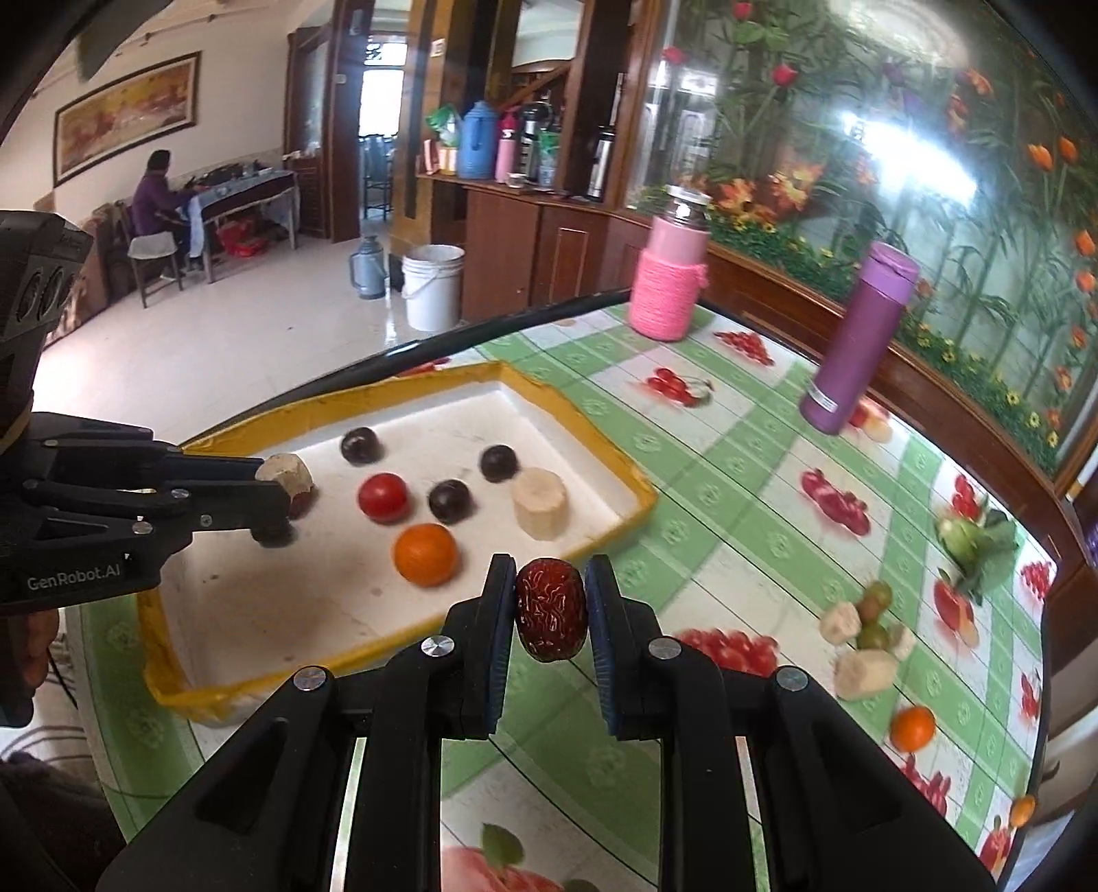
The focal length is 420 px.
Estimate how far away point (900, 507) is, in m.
0.329
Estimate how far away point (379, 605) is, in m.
0.209
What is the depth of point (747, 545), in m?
0.274
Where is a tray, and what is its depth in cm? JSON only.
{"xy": [238, 611], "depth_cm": 18.3}
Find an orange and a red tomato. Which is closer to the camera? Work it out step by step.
Orange: pixel (425, 552), depth ≈ 20.9 cm
Red tomato: pixel (383, 497), depth ≈ 23.7 cm
Comparison: 20.9 < 23.7
Closer: orange
